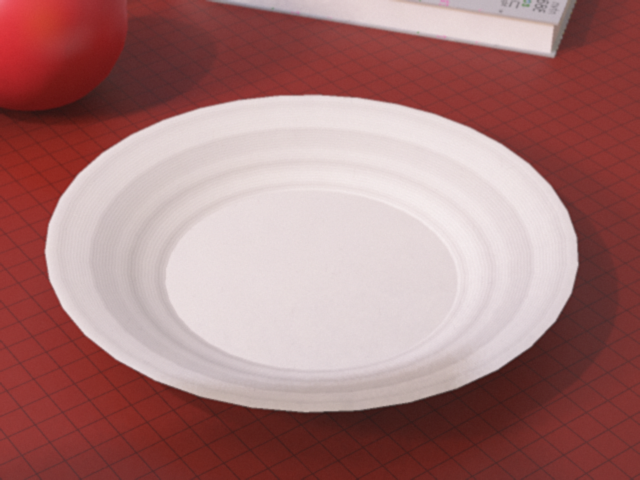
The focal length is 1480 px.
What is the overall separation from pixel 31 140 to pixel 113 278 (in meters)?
0.109

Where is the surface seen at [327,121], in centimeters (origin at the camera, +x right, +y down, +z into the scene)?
(0.3, -4.3, 54.1)

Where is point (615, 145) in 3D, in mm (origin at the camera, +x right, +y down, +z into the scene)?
(112, -36, 562)

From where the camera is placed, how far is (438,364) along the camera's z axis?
1.438ft

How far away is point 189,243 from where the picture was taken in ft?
1.643

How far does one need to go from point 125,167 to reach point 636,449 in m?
0.199

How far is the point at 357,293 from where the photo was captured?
0.480 m

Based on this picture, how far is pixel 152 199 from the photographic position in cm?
50.9

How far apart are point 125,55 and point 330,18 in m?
0.091

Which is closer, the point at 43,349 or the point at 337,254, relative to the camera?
the point at 43,349

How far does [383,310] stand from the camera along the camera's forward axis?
18.64 inches

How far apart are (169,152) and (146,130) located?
1.2 cm

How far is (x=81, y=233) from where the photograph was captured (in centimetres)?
48.2

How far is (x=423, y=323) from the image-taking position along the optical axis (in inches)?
18.45

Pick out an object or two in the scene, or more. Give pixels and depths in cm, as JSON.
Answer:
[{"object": "plate", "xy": [311, 253], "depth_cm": 49.7}]

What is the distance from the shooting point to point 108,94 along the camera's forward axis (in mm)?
586

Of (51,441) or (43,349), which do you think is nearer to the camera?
(51,441)

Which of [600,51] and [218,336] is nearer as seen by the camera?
[218,336]
